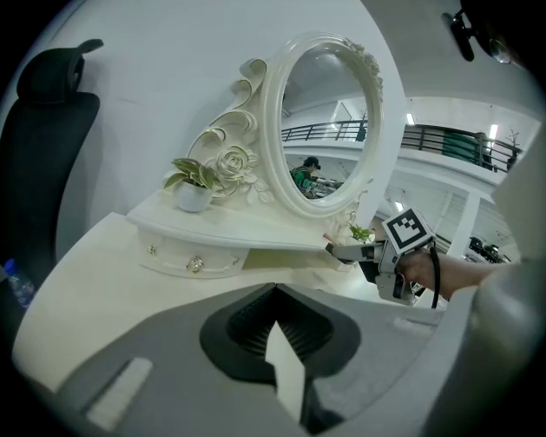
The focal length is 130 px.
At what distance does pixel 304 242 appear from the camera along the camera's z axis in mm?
298

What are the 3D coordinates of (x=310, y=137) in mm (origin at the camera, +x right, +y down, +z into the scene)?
(1298, -2822, 4062)

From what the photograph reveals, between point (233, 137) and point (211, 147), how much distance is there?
0.049 metres

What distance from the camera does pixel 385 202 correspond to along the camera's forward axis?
3.344 m

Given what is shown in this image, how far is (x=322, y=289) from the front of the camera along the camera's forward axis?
0.301 meters

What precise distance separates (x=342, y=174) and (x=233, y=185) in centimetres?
397.4

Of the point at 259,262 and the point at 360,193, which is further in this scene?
the point at 360,193

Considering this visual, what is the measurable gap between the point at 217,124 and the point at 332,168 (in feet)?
13.400

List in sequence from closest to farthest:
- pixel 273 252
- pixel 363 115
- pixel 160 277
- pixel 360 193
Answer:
1. pixel 160 277
2. pixel 273 252
3. pixel 360 193
4. pixel 363 115

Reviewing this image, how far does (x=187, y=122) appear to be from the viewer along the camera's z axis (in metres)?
0.234

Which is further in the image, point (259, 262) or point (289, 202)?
point (289, 202)

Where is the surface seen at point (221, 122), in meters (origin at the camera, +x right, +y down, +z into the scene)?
(-0.098, -0.184, 0.208)

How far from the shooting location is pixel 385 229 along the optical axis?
18.2 centimetres

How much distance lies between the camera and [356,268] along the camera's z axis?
55.3 centimetres

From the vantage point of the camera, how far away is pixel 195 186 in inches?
6.50

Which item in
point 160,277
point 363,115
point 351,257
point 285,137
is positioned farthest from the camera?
point 285,137

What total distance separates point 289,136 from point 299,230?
5.442 m

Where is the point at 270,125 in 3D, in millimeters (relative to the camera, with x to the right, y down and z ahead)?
(-6, -191, 236)

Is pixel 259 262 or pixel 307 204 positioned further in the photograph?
pixel 307 204

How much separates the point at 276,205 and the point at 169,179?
247 millimetres

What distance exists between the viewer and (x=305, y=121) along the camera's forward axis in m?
4.208

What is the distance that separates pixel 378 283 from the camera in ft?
0.628

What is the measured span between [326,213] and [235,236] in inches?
13.58
